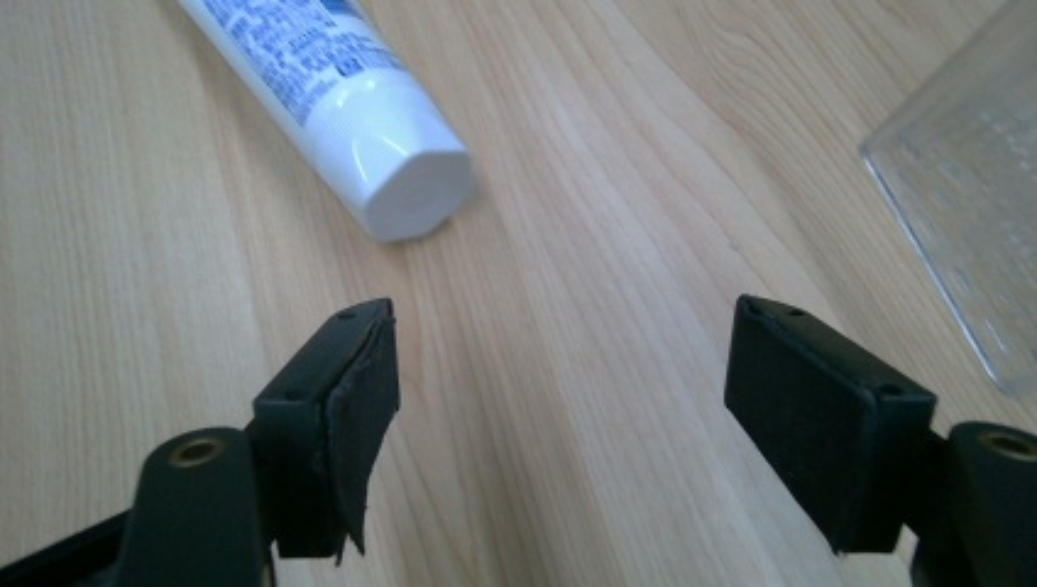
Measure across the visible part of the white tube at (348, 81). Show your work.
Actual size ≈ 3.7 cm
Edge pixels: (287, 131), (388, 50)
Size in pixels = √((388 − 287)² + (131 − 50)²) = 129 px
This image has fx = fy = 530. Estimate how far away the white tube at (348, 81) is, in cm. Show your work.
Depth = focal length × actual size ÷ size in pixels = 530 × 3.7 ÷ 129 = 15.2 cm
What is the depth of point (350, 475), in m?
0.071
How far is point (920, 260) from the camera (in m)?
0.180
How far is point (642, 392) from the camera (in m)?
0.159
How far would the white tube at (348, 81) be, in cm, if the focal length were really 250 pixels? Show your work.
Depth = focal length × actual size ÷ size in pixels = 250 × 3.7 ÷ 129 = 7.2 cm
